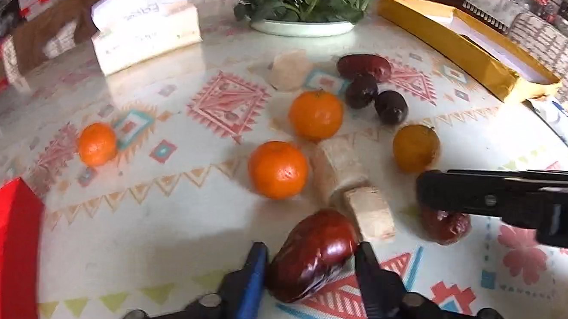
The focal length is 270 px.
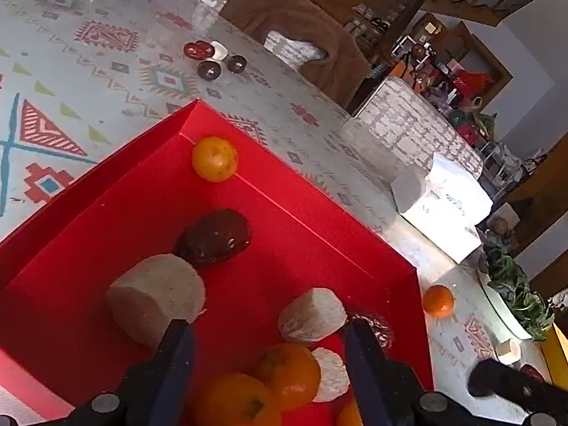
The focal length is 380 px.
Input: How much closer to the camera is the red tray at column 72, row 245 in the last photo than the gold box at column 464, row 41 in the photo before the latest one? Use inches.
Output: 4.4
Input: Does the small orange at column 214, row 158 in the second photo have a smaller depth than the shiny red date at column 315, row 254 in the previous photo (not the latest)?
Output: No
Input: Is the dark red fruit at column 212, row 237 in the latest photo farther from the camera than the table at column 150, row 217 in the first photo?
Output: Yes
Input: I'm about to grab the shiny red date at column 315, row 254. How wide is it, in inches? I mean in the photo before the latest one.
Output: 1.0
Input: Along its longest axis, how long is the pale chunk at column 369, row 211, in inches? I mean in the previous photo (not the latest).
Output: 1.2
